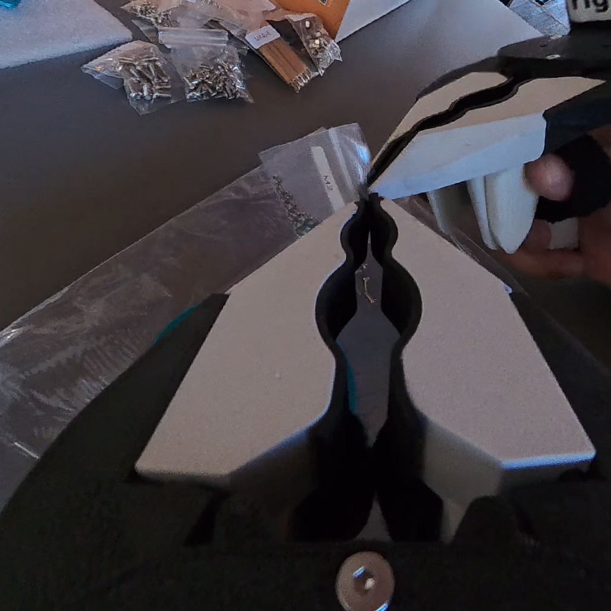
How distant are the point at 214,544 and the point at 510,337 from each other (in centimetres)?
5.5

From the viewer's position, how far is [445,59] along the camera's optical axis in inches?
15.81

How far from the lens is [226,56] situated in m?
0.276

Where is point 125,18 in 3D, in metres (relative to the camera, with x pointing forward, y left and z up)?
(0.277, 0.101, 0.167)

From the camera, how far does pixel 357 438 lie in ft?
0.635

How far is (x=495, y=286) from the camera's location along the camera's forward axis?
0.093 meters

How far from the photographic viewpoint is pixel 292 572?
5.5 centimetres

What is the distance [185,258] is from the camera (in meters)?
0.209

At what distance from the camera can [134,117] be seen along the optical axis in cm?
24.1

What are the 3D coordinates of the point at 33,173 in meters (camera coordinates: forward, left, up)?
(0.208, 0.107, 0.056)

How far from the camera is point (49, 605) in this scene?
0.060 meters

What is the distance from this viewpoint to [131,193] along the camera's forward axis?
0.218 m

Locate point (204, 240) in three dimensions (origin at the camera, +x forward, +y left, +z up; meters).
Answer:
(0.216, 0.042, 0.031)
